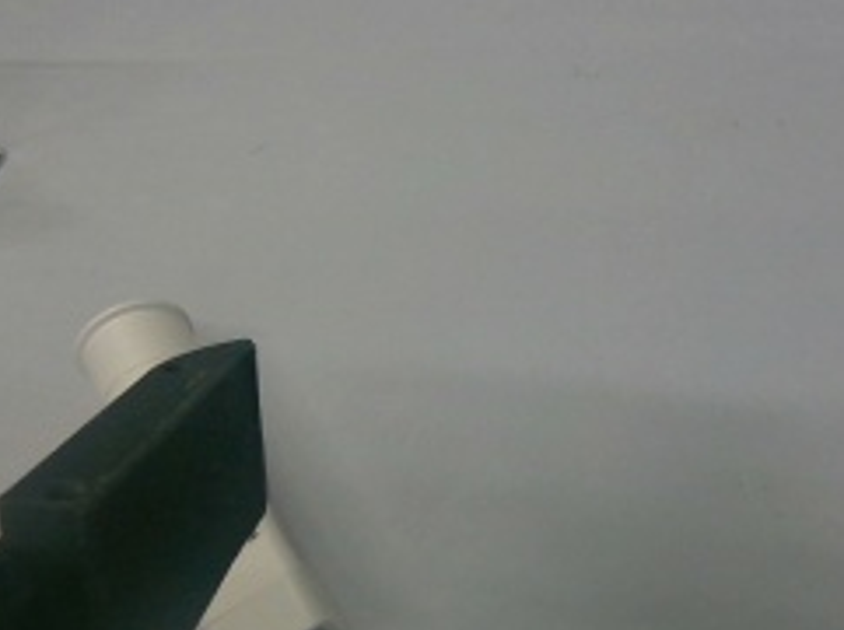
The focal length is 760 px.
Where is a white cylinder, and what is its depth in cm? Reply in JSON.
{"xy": [141, 334], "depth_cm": 16.6}
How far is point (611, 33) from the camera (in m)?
0.25
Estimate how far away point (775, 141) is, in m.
0.21
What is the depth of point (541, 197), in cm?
21.0
